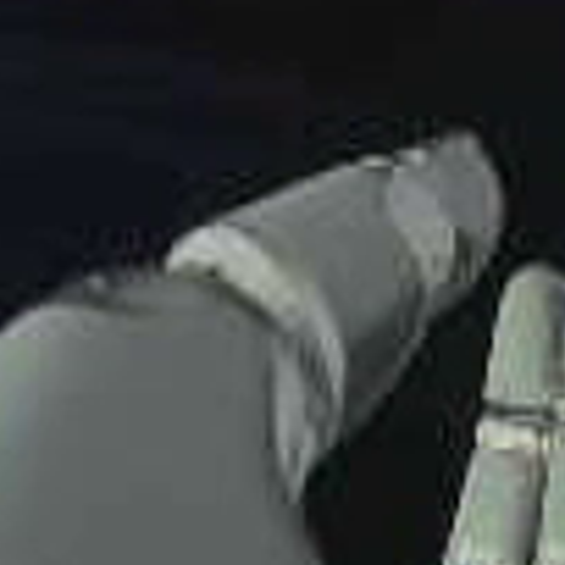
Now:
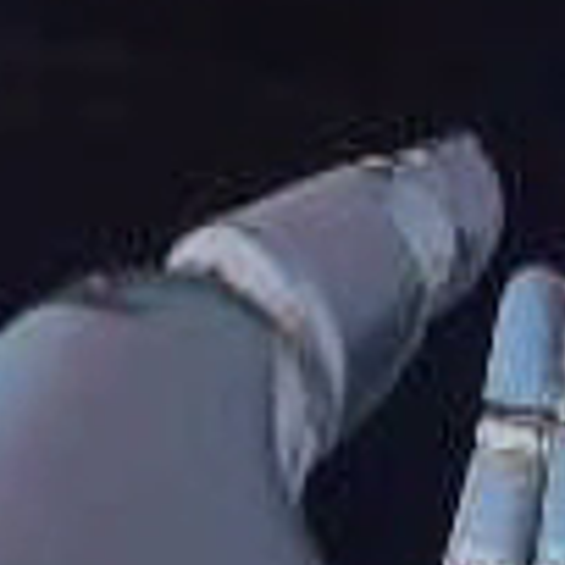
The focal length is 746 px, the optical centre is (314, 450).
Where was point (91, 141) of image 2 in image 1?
[90, 142]
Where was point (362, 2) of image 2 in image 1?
[361, 2]
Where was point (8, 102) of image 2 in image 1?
[7, 103]
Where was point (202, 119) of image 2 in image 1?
[200, 119]
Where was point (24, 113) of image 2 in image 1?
[23, 114]
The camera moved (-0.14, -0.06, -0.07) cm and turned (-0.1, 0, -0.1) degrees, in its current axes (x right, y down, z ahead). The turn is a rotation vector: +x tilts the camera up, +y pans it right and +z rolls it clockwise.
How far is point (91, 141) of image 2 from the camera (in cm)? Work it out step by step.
In image 1: (90, 142)
Lens distortion: too large to triangulate
Depth by eye: about 100.9 cm
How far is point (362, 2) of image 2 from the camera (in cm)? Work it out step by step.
In image 1: (361, 2)
Lens distortion: too large to triangulate
Depth by eye: about 102.1 cm
